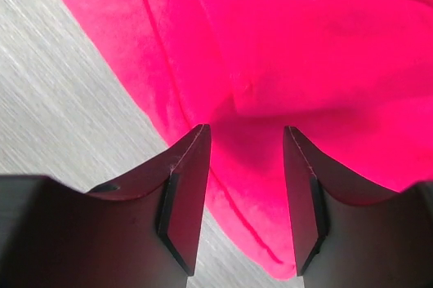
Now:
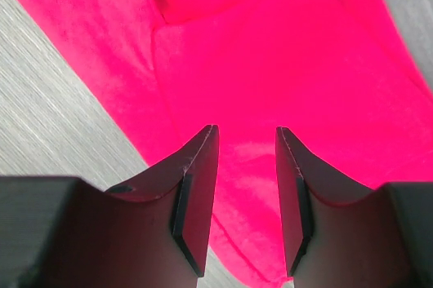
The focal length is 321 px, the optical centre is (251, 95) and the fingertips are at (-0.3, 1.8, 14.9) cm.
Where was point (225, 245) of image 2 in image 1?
[226, 210]
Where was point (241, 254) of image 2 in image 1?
[247, 224]
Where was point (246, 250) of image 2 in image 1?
[254, 219]
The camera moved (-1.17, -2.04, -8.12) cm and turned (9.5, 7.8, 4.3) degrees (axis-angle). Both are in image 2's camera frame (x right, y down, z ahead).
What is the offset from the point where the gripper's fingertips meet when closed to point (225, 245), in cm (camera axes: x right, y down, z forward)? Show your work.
Same point in image 1: (226, 210)
Lens distortion: small
With the camera's turn undone = (226, 210) rotated by (-9.5, -7.8, -4.3) degrees = (189, 281)
Parallax in x = 189 - 225 = -36 px
Pixels from centre = 189 - 251 = -62 px
Depth = (focal length * move right - pixels from centre * move ahead) / parallax = (321 * (-1.17) - (-62) * (-8.12)) / (-36) = (-375.57 - 503.44) / (-36) = -879.01 / (-36) = 24.4 cm
Right of the camera ≈ -1.9 cm
Down from the camera ≈ 11.6 cm
Offset = (right, down, depth) - fingertips = (-1.9, 11.6, 24.4) - (-0.3, 1.8, 14.9) = (-1.6, 9.8, 9.5) cm
Would the fingertips close on that exact spot? no
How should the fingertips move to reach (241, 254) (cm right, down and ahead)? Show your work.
Same point in image 1: (247, 224)
Lens distortion: small
With the camera's turn undone = (247, 224) rotated by (-9.5, -7.8, -4.3) degrees = (213, 294)
Parallax in y = 294 - 254 = 40 px
Pixels from centre = 294 - 95 = 199 px
Depth = (focal length * move down - pixels from centre * move ahead) / parallax = (321 * (-2.04) - 199 * (-8.12)) / 40 = (-654.84 - (-1615.88)) / 40 = 961.04 / 40 = 24.0 cm
Right of the camera ≈ -0.7 cm
Down from the camera ≈ 12.0 cm
Offset = (right, down, depth) - fingertips = (-0.7, 12.0, 24.0) - (-0.3, 1.8, 14.9) = (-0.4, 10.2, 9.1) cm
Would the fingertips close on that exact spot? no
